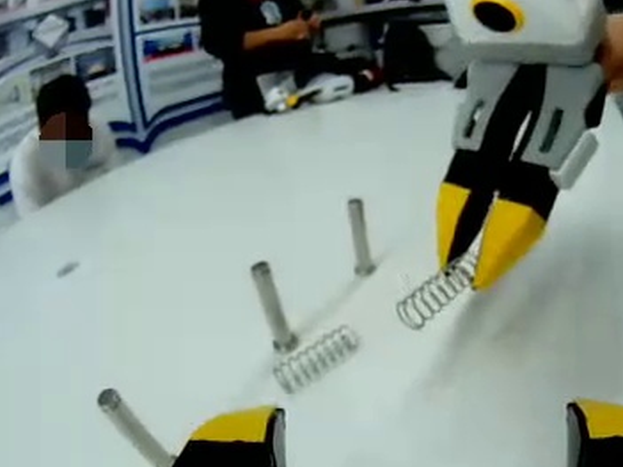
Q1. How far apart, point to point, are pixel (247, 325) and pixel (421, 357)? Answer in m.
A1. Close to 0.123 meters.

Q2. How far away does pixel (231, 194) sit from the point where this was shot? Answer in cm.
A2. Roughly 52.4 centimeters from the viewpoint.

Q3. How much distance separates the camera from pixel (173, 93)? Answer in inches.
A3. Roughly 86.2 inches.

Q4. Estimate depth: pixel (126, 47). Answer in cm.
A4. Maybe 185.9 centimeters.

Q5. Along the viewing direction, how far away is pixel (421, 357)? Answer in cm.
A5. Pixel (421, 357) sits about 19.7 centimeters away.

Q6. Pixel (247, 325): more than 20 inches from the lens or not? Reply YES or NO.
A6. NO

